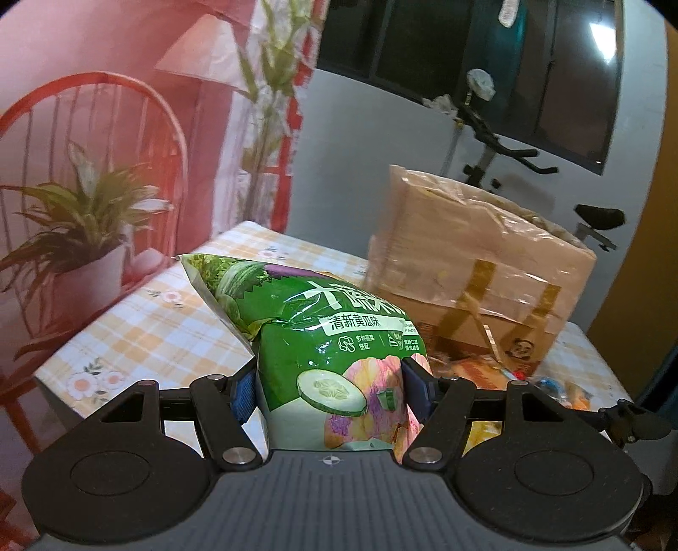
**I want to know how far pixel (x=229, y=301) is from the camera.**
~5.4 inches

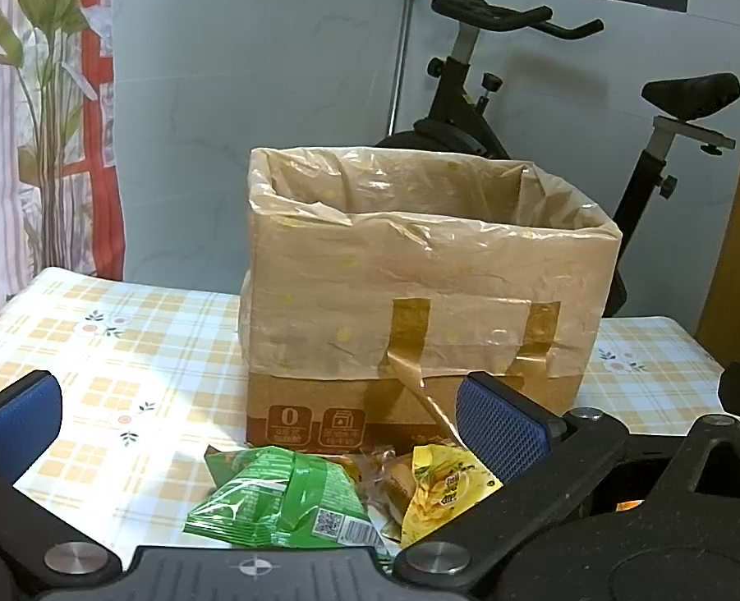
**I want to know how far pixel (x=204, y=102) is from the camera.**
~53.7 inches

